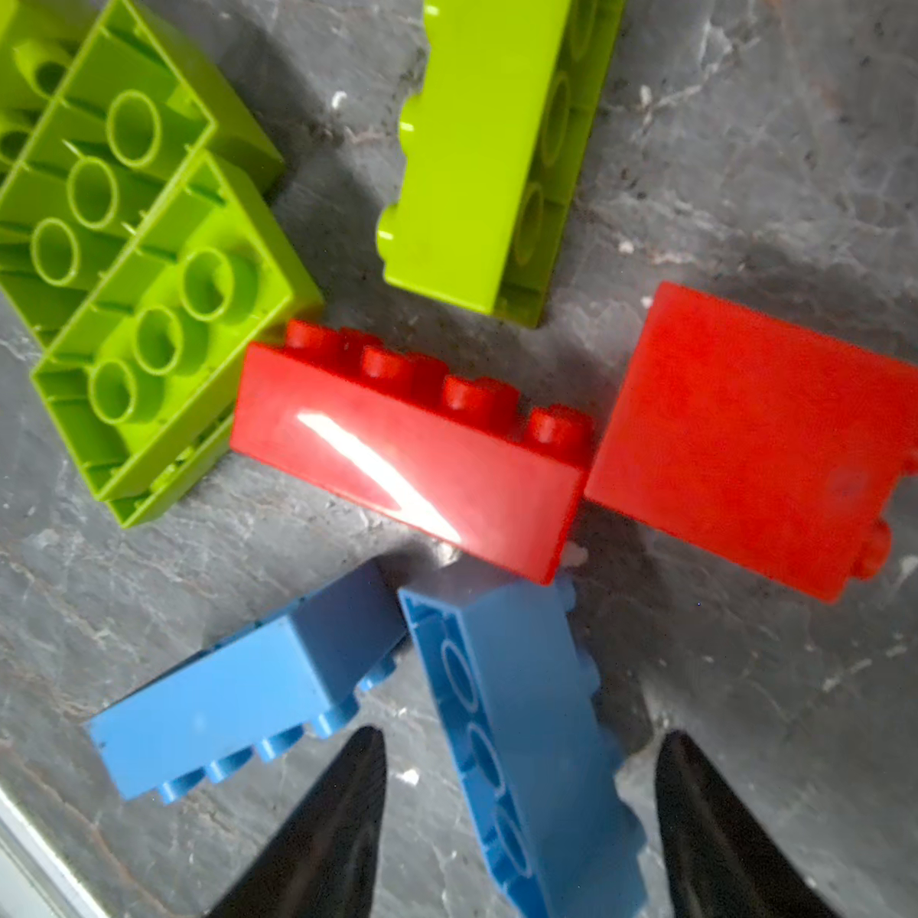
**Question:** If the blue lego at pixel [511, 674] tows the short red lego at pixel [771, 428] behind it, which way is the pair heading in the image, left or right?
**Answer:** left

**Question:** If a robot asked for the leftmost of the short red lego at pixel [771, 428] and the blue lego at pixel [511, 674] picked the short red lego at pixel [771, 428], did it make a mistake?
**Answer:** yes

**Question:** In pixel coordinates with the origin at the top-left and y increasing downward, which has the larger y value: the short red lego at pixel [771, 428] or the blue lego at pixel [511, 674]?
**Answer:** the blue lego

